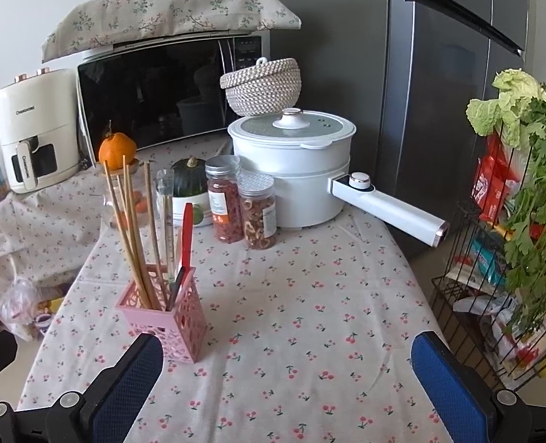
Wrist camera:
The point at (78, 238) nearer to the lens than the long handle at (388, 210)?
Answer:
No.
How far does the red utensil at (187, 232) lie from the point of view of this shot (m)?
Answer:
0.330m.
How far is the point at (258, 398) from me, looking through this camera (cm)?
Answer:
29.1cm.
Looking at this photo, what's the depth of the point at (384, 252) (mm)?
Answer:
497mm.
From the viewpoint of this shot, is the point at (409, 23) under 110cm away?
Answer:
Yes.
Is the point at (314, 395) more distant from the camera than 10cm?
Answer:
Yes.
